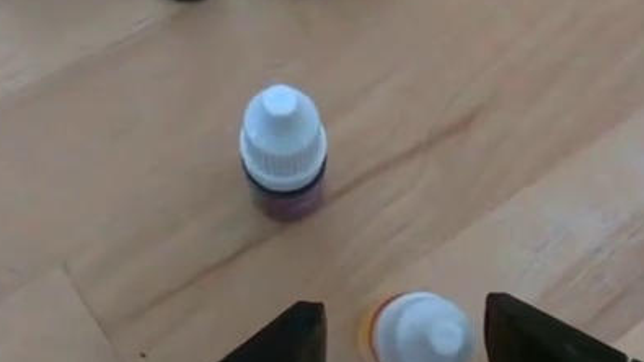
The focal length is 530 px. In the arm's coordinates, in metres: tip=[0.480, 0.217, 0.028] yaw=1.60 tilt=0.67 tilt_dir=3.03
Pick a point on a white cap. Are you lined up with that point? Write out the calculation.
White cap: at (416, 338)
Spot straight below the gripper: (407, 312)
Error right in the picture ≈ -0.002 m
Error up in the picture ≈ -0.007 m
Picture right, in the arm's axes = (cos(yaw), sin(yaw)) = (cos(1.60), sin(1.60)) = (-0.029, 1.000)
Picture up, in the arm's axes = (-sin(yaw), cos(yaw)) = (-1.000, -0.029)
Move = error right × picture right + error up × picture up = -0.002 × (-0.029, 1.000) + (-0.007) × (-1.000, -0.029) = (0.007, -0.002) m
Target = tip + move = (0.480, 0.217) + (0.007, -0.002) = (0.487, 0.215) m
Length of the move = √(0.007² + (-0.002)²) = 0.007 m
Lined up (within 0.02 m)? 0.007 < 0.02, so yes
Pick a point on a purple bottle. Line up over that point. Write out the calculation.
Purple bottle: at (281, 152)
Spot straight below the gripper: (407, 312)
Error right in the picture ≈ -0.027 m
Error up in the picture ≈ 0.028 m
Picture right, in the arm's axes = (cos(yaw), sin(yaw)) = (cos(1.60), sin(1.60)) = (-0.029, 1.000)
Picture up, in the arm's axes = (-sin(yaw), cos(yaw)) = (-1.000, -0.029)
Move = error right × picture right + error up × picture up = -0.027 × (-0.029, 1.000) + 0.028 × (-1.000, -0.029) = (-0.027, -0.028) m
Target = tip + move = (0.480, 0.217) + (-0.027, -0.028) = (0.453, 0.189) m
Length of the move = √((-0.027)² + (-0.028)²) = 0.039 m
Lined up to begin with (within 0.02 m)? 0.039 ≥ 0.02, so no
